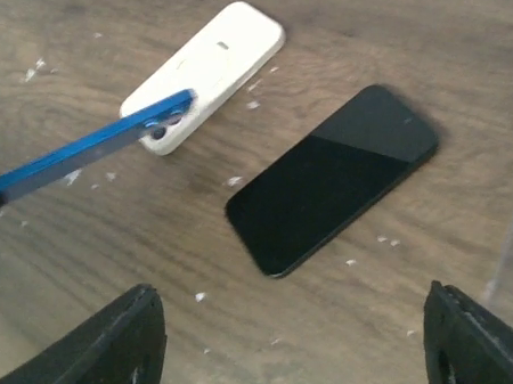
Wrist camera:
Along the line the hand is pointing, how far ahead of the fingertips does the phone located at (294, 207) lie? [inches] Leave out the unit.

7.3

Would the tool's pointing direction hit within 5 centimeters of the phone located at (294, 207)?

No

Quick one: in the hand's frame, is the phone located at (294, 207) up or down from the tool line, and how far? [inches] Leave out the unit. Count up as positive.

-3.6

